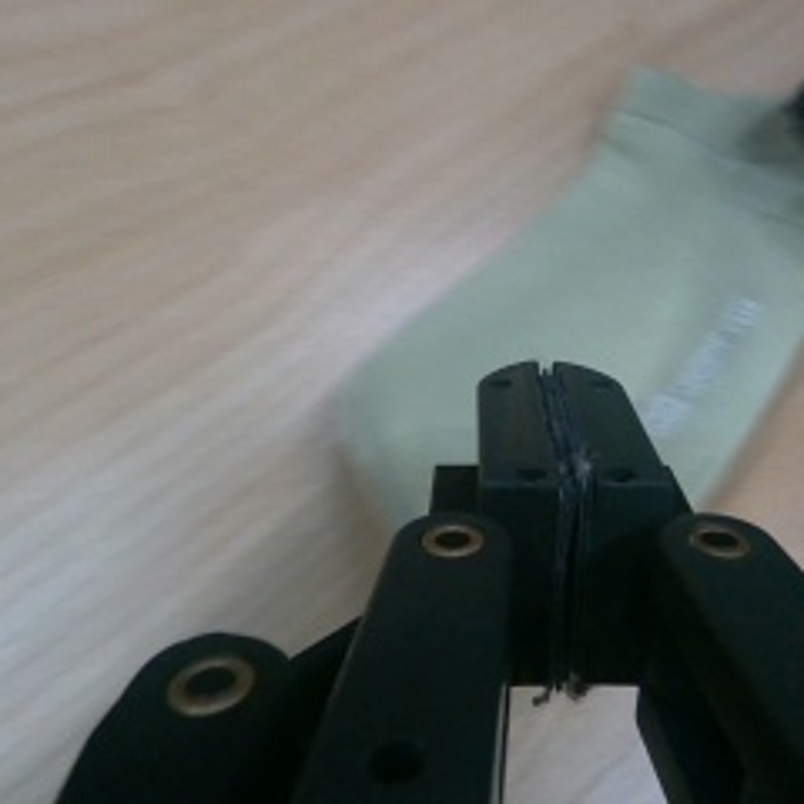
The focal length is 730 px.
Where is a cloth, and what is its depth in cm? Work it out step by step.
Location: (671, 283)
Edges: (512, 244), (728, 460)
Apparent size = sqrt((728 - 512)^2 + (460 - 244)^2) = 305 px
Actual size: about 7.5 cm
Distance from the camera = focal length * actual size / apparent size = 730 * 7.5 / 305 = 18.0 cm
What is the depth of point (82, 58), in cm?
19.7
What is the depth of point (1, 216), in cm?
16.8
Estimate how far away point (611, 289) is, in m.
0.18
